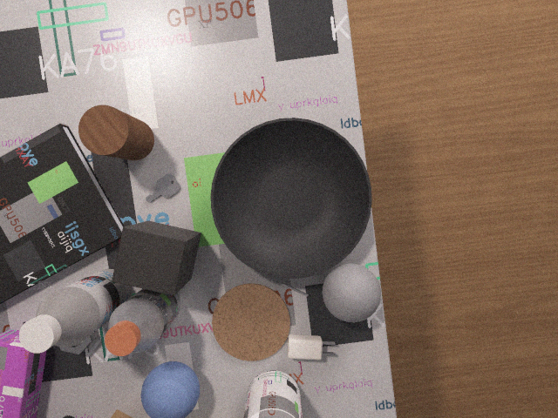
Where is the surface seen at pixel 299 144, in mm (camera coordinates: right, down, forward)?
(24, -76, 498)

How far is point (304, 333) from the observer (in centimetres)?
52.3

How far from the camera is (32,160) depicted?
1.625 feet

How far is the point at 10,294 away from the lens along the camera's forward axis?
504mm

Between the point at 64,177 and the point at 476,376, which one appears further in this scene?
the point at 476,376

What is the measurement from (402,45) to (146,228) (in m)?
0.955

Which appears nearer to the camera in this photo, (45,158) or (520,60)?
(45,158)

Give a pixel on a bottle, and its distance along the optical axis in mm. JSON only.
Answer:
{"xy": [74, 313], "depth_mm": 396}

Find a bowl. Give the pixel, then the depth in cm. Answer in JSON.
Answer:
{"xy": [291, 198], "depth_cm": 51.1}

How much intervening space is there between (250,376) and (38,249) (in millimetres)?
299

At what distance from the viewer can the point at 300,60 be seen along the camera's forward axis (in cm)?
50.6

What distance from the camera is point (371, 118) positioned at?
1152 mm

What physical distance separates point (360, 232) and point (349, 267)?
0.135ft

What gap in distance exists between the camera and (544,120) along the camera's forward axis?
3.775 ft

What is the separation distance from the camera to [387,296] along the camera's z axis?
1.177 meters

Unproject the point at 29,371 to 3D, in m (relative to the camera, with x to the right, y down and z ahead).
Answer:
(-0.291, 0.190, 0.492)

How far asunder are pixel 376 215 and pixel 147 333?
853mm

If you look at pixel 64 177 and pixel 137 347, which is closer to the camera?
pixel 137 347

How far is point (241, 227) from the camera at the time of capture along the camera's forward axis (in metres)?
0.500
